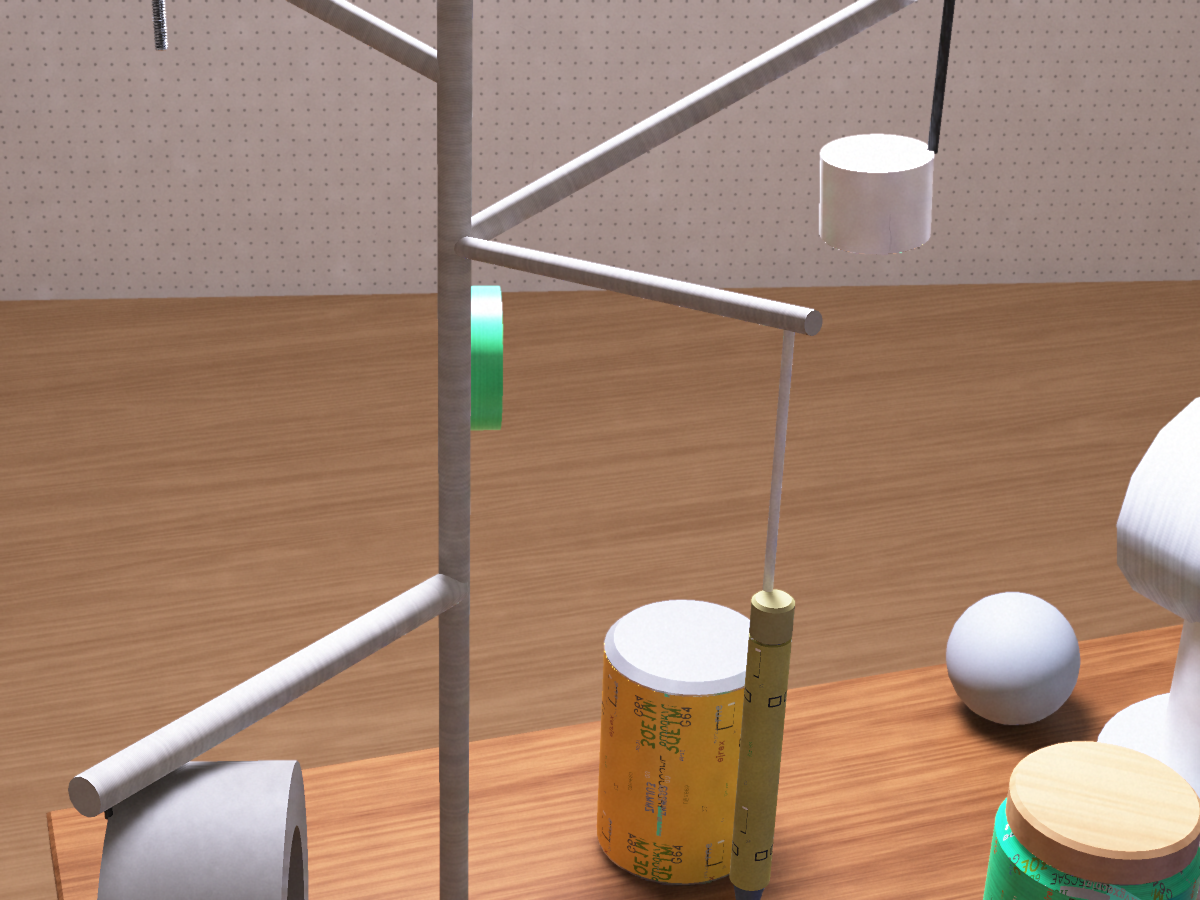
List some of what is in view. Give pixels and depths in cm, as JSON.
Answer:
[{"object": "jar", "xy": [1095, 828], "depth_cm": 71.6}, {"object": "cap", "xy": [876, 194], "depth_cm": 66.2}]

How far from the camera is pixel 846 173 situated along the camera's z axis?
66.3 centimetres

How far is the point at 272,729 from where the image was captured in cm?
224.4

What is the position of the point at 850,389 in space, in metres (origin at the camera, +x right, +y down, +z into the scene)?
(0.382, -0.092, 3.080)

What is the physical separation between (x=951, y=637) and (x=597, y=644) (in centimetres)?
141.8

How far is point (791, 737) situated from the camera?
3.323 feet

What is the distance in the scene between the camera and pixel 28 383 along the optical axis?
9.849ft

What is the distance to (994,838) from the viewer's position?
2.449 feet

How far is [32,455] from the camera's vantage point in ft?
9.19

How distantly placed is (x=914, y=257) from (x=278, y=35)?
112.3 cm

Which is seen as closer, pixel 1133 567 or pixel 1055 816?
pixel 1055 816

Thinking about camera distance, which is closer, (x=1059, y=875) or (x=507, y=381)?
(x=1059, y=875)

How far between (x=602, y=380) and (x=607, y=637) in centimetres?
219.6

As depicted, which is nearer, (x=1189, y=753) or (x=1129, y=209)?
(x=1189, y=753)

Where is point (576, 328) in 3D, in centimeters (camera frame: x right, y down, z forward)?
(-3.8, -19.5, 324.9)

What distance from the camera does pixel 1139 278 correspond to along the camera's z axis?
3509 millimetres

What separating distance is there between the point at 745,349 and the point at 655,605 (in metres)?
2.31

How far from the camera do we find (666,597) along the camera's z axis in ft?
8.27
